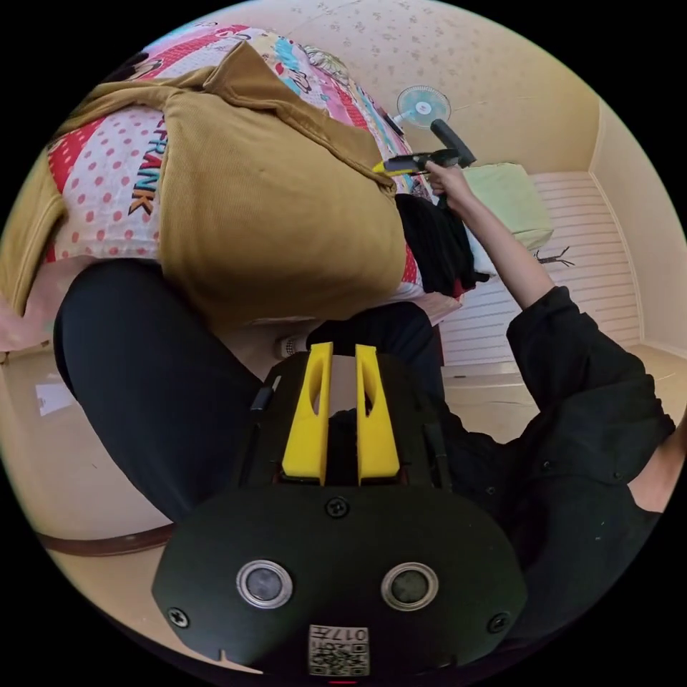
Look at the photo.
camera-nearest of point (464, 335) and point (303, 287): point (303, 287)
point (361, 336) vs point (303, 446) farther: point (361, 336)
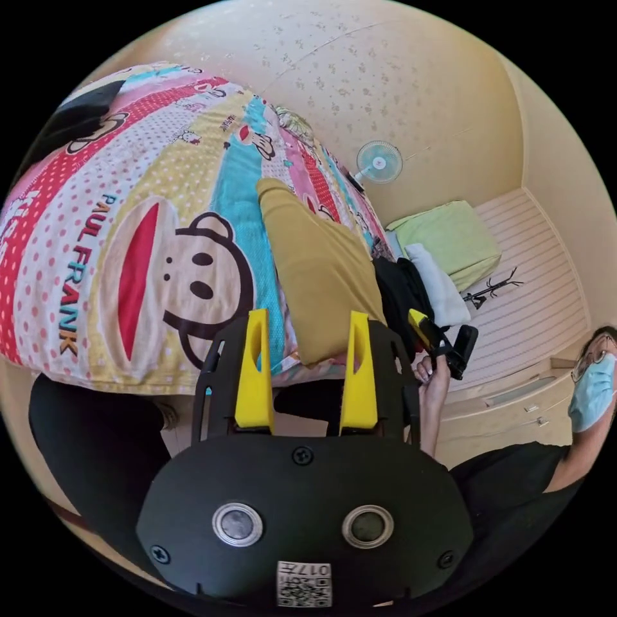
camera-nearest of point (229, 363) and point (235, 209): point (229, 363)
point (300, 160) vs point (474, 319) farther: point (474, 319)
